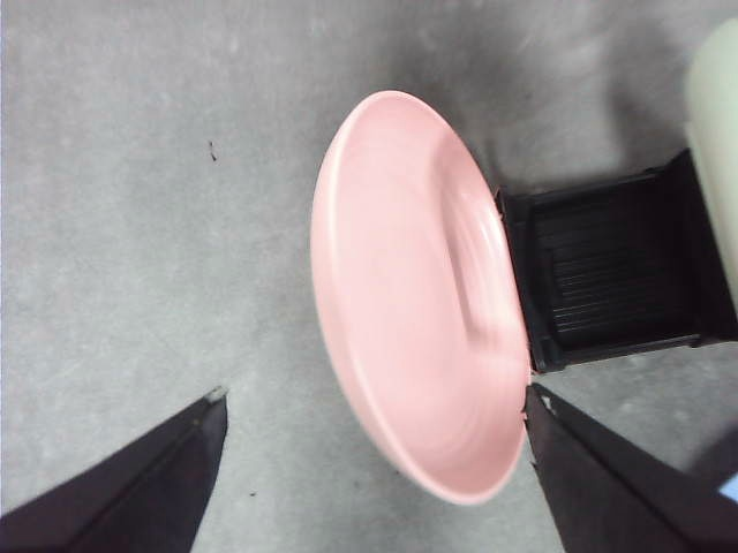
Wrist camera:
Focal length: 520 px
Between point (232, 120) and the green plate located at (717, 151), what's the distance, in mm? Approximately 316 millimeters.
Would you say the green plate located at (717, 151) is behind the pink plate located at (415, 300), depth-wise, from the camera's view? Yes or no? no
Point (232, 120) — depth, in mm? That's 395 millimeters.
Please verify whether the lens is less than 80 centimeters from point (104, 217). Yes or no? yes
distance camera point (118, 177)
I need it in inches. Estimated at 15.7 inches.
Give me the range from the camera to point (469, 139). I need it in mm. Maybe 373 millimeters.
